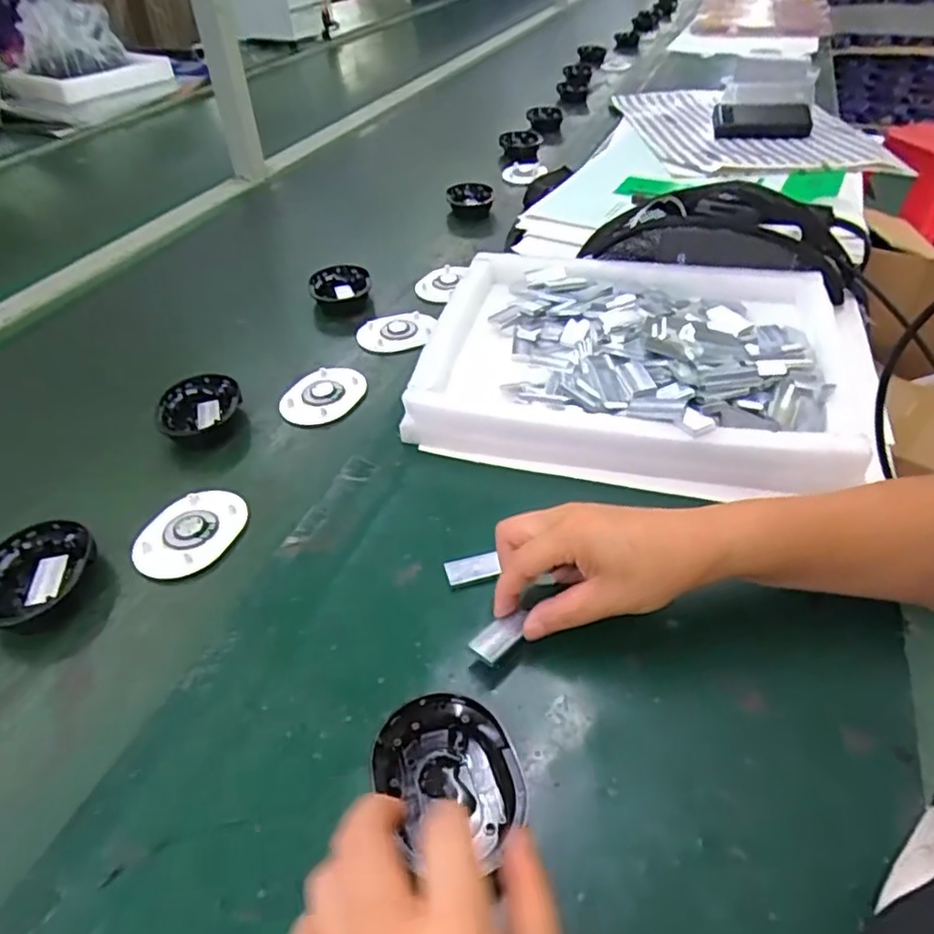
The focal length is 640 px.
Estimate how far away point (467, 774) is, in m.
0.322
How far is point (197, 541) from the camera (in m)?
0.482
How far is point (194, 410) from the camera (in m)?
0.576
